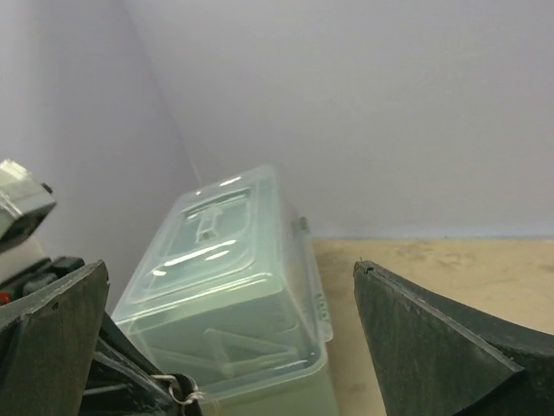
The approach depth from the fingertips to the box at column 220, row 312 is about eleven centimetres.
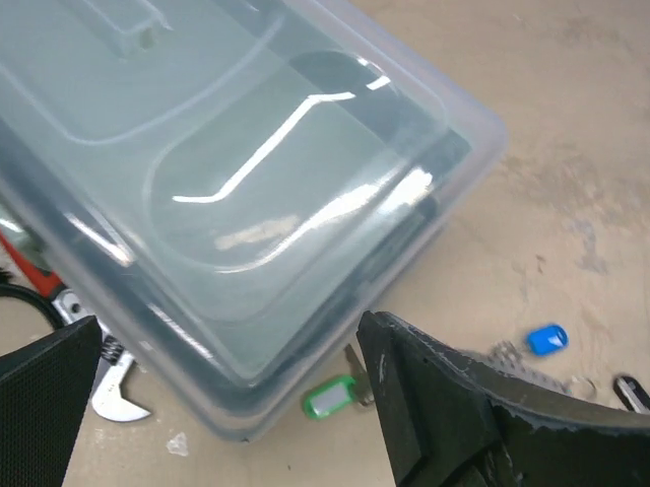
The approach depth from the fingertips to the blue-tagged key at column 546, row 339 is about eleven centimetres.
